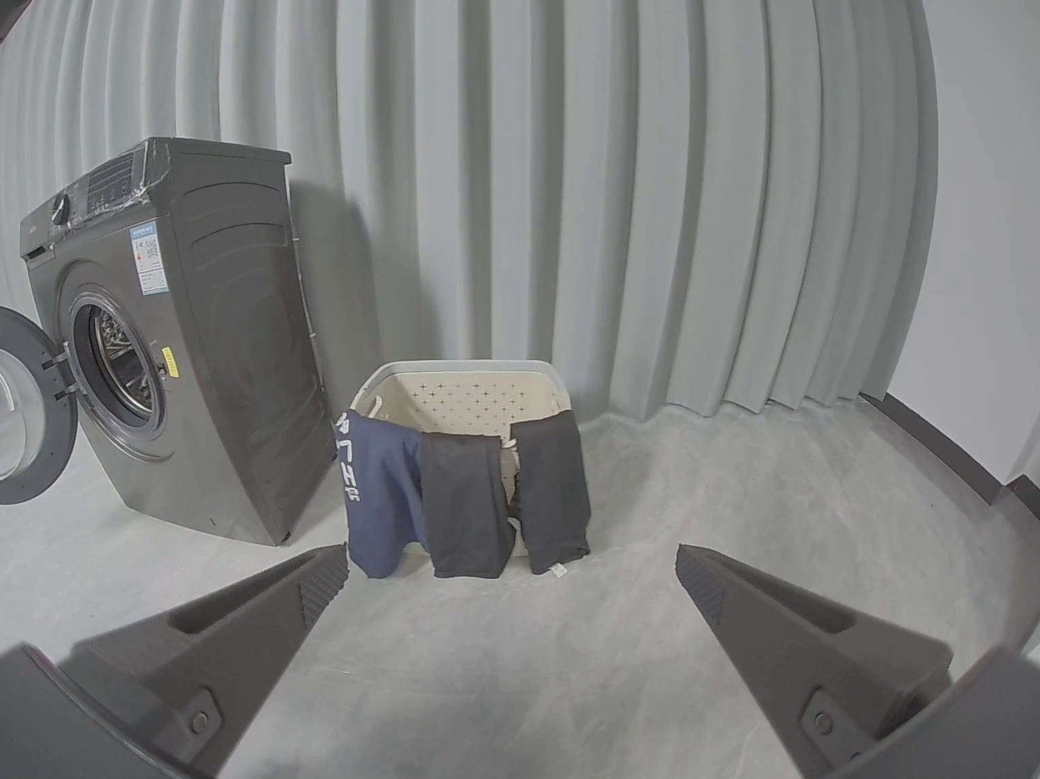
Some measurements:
1. So the gripper opens to 9 in. Is the garment at (550, 500) narrow enough for it? (yes/no)
Yes
2. Is the cloth at (468, 529) slimmer than 10 in? (yes/no)
Yes
3. Does the washing machine at (184, 376) appear to the left or to the right of the cloth at (468, 529) in the frame?
Left
4. With the washing machine at (184, 376) as reference, answer right or left: where is the garment at (550, 500) in the image?
Right
5. To be placed on the washing machine at (184, 376), does the cloth at (468, 529) have to go down or up in the frame?
Up
6. In the image, should the garment at (550, 500) move up or down to reach the washing machine at (184, 376)?
Up
